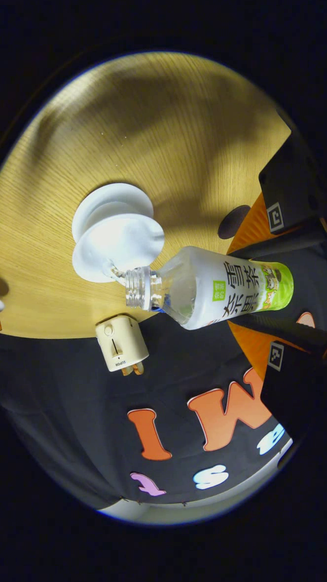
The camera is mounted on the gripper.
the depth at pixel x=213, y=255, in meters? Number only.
0.100
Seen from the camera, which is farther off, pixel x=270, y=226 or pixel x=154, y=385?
pixel x=154, y=385
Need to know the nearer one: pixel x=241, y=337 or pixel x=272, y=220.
pixel x=272, y=220
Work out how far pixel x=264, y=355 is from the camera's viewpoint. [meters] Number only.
0.079
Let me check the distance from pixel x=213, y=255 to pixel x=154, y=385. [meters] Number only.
0.682
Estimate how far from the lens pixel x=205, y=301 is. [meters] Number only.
0.088
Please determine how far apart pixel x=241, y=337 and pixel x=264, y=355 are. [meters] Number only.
0.034
